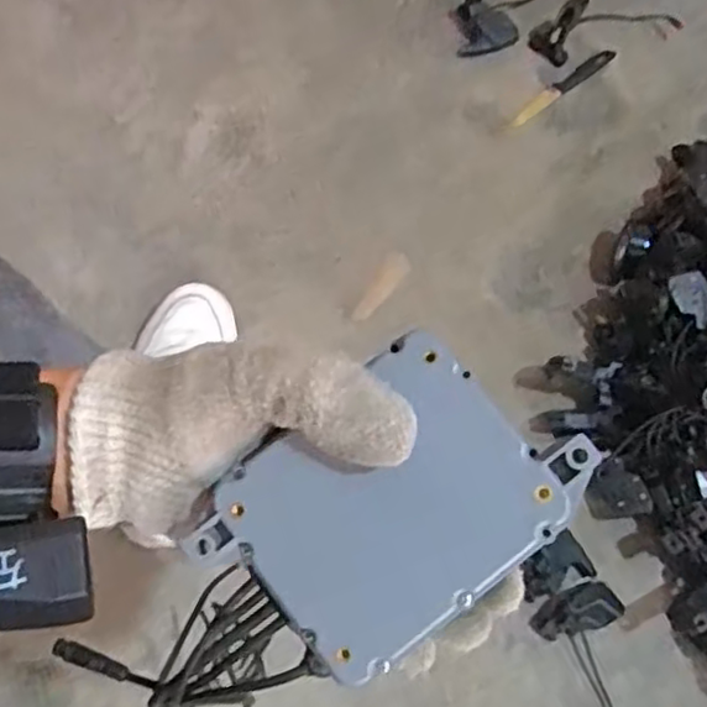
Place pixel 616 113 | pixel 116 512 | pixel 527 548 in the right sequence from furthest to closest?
1. pixel 616 113
2. pixel 116 512
3. pixel 527 548

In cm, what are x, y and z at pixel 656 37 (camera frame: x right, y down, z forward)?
(38.2, -39.7, 100.0)

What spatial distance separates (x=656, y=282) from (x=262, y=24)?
590mm

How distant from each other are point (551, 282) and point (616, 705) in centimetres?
42.8

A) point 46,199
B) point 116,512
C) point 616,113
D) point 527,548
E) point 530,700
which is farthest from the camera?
point 616,113

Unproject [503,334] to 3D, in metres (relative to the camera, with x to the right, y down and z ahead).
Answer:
(0.161, -0.021, 0.851)

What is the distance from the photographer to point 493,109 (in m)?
0.956

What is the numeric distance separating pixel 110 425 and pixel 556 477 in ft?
0.527

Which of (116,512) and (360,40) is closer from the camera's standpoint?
(116,512)

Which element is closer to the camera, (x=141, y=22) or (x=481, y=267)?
(x=481, y=267)

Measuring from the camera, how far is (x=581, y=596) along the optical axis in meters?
0.742

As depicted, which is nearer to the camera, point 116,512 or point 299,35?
point 116,512

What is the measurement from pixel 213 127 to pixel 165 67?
5.26 inches

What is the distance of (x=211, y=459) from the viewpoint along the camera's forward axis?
0.282m

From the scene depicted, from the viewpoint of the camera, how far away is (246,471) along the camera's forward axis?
278mm

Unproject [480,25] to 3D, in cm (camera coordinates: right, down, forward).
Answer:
(15.8, -41.0, 99.1)

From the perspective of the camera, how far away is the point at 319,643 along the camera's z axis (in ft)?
0.872

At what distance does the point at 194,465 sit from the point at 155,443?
0.017 metres

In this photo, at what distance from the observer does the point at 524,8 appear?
3.282 feet

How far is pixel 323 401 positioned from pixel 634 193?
77.7 centimetres

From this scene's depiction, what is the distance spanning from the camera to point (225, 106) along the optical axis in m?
0.927

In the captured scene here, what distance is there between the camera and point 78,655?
0.337 meters

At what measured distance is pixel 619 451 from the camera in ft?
2.507
